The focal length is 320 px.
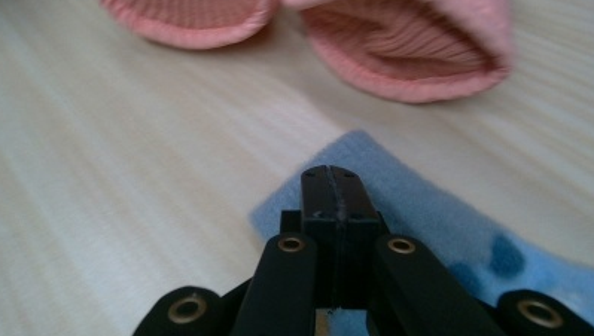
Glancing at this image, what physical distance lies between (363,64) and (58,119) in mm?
152

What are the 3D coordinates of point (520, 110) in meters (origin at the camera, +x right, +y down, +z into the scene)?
(0.094, -0.024, 0.135)

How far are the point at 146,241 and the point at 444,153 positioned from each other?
12.4 centimetres

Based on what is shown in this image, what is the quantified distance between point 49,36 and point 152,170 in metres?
0.13

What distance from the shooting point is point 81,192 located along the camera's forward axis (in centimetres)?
14.1

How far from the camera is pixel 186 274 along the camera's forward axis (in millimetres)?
120

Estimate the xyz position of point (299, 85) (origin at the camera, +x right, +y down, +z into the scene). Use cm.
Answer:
(0.1, -3.9, 15.3)

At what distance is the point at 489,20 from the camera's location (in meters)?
0.11

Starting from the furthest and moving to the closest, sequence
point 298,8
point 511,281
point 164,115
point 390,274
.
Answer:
point 164,115
point 298,8
point 511,281
point 390,274

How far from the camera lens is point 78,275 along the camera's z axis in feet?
0.41

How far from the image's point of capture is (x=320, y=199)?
8.2cm

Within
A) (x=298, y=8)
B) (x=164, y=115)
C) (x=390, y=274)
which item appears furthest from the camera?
(x=164, y=115)

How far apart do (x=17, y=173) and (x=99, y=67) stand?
0.218ft

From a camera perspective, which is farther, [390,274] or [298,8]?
[298,8]

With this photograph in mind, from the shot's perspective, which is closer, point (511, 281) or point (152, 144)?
point (511, 281)

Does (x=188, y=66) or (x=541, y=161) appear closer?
(x=541, y=161)

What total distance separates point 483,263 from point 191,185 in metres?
0.12

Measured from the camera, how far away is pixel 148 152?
5.74 inches

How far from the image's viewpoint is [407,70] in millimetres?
135

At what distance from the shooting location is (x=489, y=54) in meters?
0.11

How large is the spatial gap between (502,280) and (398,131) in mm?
66

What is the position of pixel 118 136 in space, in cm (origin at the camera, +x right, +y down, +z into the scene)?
(-8.5, -1.5, 15.2)

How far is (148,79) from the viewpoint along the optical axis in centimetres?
16.5
